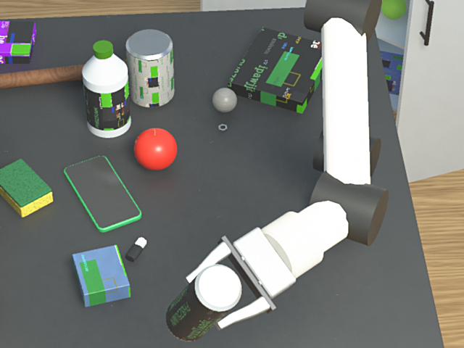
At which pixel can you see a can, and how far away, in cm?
[150, 68], 220.9 cm

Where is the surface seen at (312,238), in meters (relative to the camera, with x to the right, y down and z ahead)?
(0.092, 0.075, 1.610)

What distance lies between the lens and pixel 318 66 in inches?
90.88

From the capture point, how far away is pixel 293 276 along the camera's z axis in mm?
1607

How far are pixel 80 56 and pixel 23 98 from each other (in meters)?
0.14

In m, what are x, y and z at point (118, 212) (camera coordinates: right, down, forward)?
(-0.170, 0.057, 2.099)

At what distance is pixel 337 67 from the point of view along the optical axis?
1.70 m

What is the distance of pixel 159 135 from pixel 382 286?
1.362ft

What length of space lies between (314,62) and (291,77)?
2.16 inches

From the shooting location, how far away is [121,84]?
2160 mm

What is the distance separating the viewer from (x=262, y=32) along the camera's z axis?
2370 millimetres

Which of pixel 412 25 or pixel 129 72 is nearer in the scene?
pixel 129 72

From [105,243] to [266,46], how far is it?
489mm

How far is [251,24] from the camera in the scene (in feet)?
7.96

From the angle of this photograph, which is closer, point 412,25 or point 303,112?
point 303,112

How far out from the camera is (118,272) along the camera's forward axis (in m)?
1.99

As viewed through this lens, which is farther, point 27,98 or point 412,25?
point 412,25

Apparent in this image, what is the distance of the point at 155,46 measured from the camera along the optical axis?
2213 millimetres

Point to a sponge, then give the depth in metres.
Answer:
(24,188), 2.107 metres
